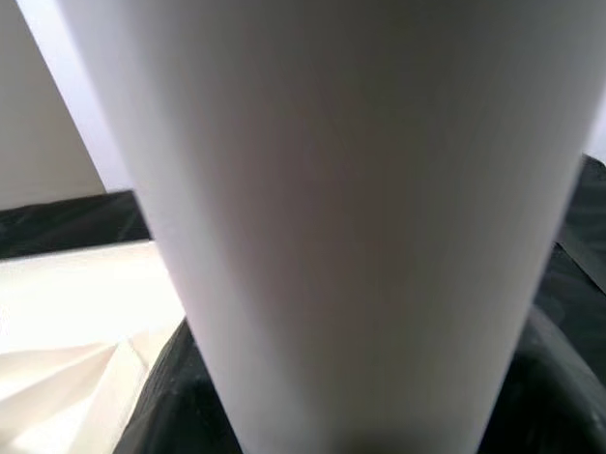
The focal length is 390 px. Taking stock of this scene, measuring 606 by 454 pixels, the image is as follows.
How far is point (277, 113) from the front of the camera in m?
0.040

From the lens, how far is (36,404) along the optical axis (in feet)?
0.919

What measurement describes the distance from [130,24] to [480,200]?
0.141 feet

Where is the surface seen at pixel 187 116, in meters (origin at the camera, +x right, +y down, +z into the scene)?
(-0.013, -0.012, 0.043)

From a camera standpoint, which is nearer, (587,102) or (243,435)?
(587,102)

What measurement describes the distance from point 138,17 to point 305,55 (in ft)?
0.059

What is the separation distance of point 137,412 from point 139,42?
5.3 centimetres

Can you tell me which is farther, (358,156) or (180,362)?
(180,362)

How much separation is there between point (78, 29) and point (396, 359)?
0.192 ft

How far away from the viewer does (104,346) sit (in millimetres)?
327

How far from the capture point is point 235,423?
0.066 m

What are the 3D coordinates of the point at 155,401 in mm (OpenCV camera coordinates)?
(-23, 27, 61)

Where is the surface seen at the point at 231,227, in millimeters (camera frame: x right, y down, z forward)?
(-9, 0, 48)

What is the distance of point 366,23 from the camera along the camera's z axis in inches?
1.43

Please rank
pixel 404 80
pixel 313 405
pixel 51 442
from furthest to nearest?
1. pixel 51 442
2. pixel 313 405
3. pixel 404 80

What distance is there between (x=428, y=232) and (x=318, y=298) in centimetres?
1.6

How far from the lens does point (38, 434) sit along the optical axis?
0.845 feet

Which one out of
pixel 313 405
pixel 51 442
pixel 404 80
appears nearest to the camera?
pixel 404 80

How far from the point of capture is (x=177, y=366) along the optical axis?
0.215ft

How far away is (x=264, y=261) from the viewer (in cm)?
4.9

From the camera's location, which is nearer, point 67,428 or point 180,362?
point 180,362

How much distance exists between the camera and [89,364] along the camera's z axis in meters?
0.314
